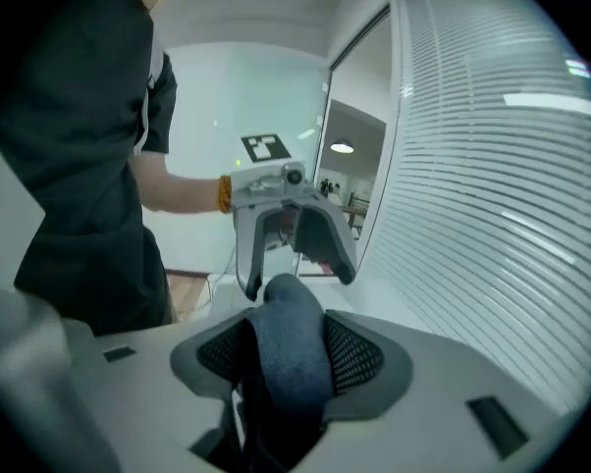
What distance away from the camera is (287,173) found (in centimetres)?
15.9

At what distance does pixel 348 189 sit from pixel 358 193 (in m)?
0.252

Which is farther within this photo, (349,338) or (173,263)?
(173,263)

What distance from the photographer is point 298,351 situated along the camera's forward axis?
6.4 cm

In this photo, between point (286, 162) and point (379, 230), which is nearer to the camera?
point (286, 162)

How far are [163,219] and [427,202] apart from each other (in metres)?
1.891

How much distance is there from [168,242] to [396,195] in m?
1.908

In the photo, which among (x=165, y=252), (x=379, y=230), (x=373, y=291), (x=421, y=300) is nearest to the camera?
(x=373, y=291)

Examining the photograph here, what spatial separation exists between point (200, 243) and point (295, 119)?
1.483 meters

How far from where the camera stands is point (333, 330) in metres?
0.074

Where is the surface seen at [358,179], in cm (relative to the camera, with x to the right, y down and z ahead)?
(129.2, -117.4, 280.5)

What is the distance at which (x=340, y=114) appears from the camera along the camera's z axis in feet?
5.643

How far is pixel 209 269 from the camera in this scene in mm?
1496

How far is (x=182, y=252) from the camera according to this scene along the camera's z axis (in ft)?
4.474

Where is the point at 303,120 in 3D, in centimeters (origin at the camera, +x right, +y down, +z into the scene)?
(7.8, -101.7, 110.9)

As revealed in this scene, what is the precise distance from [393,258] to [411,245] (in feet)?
0.255

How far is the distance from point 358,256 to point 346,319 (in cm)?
56.3

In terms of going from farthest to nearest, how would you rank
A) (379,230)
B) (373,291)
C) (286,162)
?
(379,230) > (373,291) > (286,162)

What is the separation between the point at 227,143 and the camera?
107.1 cm

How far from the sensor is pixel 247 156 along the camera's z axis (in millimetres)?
151

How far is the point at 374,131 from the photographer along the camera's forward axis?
6.122 ft

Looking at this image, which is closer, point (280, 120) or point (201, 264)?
point (280, 120)

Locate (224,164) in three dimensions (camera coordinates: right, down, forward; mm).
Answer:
(-609, -627, 1133)
